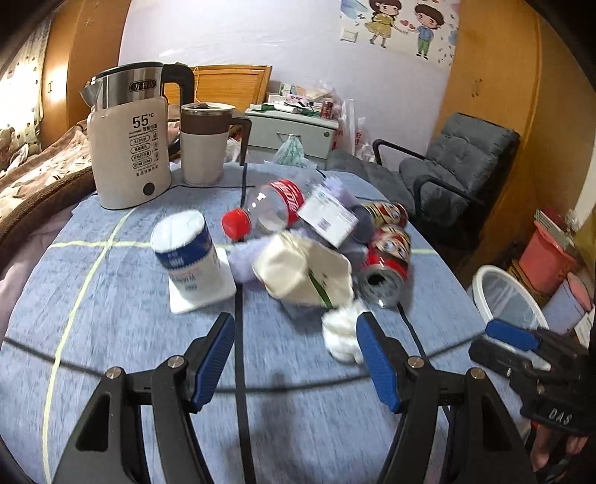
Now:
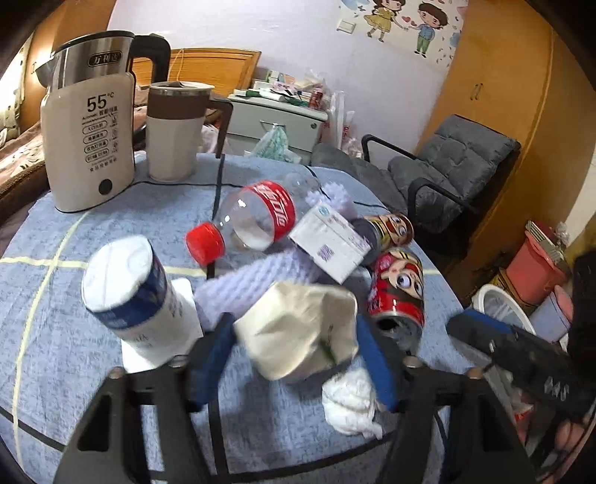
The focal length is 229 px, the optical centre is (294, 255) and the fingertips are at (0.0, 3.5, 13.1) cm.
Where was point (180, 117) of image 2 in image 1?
[208, 133]
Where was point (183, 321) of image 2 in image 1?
[220, 271]
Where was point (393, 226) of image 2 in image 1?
[386, 210]
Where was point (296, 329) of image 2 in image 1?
[292, 261]
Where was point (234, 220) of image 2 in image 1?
[258, 210]
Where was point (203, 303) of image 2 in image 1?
[235, 260]
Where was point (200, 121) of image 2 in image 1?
[225, 135]
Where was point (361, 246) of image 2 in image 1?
[350, 218]
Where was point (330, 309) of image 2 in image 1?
[322, 255]
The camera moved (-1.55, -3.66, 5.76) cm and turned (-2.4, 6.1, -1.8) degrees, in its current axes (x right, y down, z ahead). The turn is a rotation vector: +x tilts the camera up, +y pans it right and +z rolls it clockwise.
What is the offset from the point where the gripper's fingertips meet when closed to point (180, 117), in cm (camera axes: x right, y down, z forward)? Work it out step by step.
Match in image 1: (208, 133)
Lens distortion: too large to triangulate
Estimated depth: about 21.4 cm
Right of the camera: about -13.8 cm
Down from the camera: about -16.7 cm
From the fingertips = (right, down, depth) - fingertips = (-13.8, -16.7, 21.4) - (0.0, 3.5, 13.1) = (-13.8, -20.2, 8.3) cm
Between the fingers? no
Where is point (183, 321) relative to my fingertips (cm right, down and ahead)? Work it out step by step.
Match in image 1: (220, 271)
Lens distortion: too large to triangulate
Estimated depth: about 12.1 cm
Right of the camera: about -6.6 cm
Down from the camera: about 3.9 cm
From the fingertips = (right, down, depth) - fingertips = (-6.6, 3.9, 12.1) - (0.0, 3.5, 13.1) = (-6.6, 0.4, -1.0) cm
Between the fingers? no
